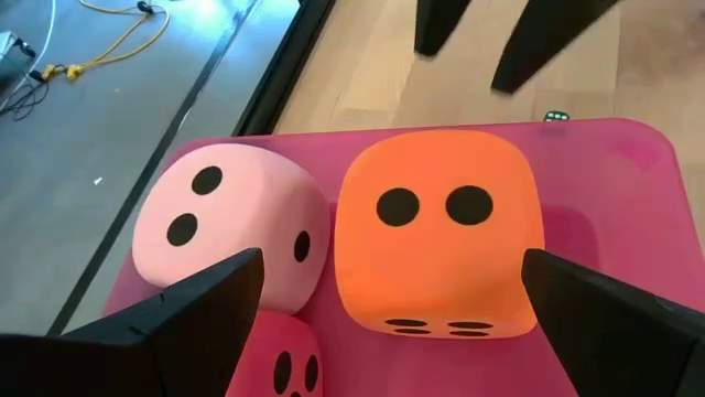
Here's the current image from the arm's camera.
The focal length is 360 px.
### Would a robot be mistaken if it reported that the orange die at 438,226 appears left of the pink die at 236,200 in the camera image?
yes

### If the orange die at 438,226 were knocked directly away from the pink die at 236,200, would it slide toward the right or left edge of the picture?
right

